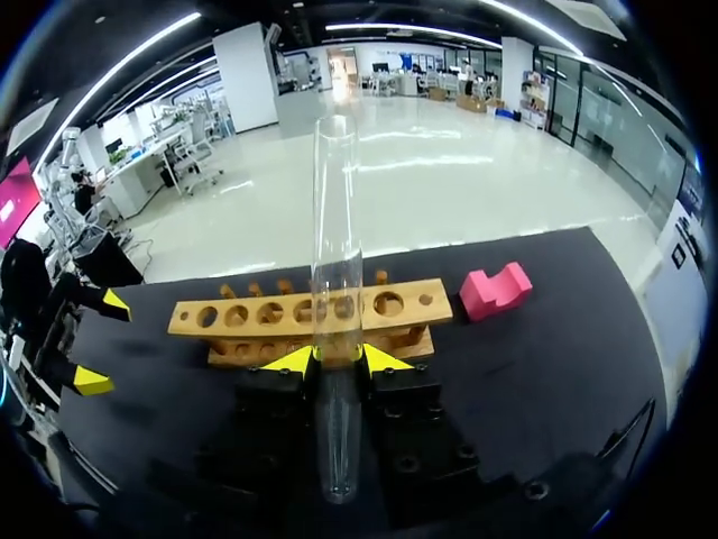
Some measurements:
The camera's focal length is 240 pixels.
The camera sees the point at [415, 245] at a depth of 1.48 meters.
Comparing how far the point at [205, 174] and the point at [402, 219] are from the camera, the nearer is the point at [402, 219].
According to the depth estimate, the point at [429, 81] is 4.47 meters from the camera.
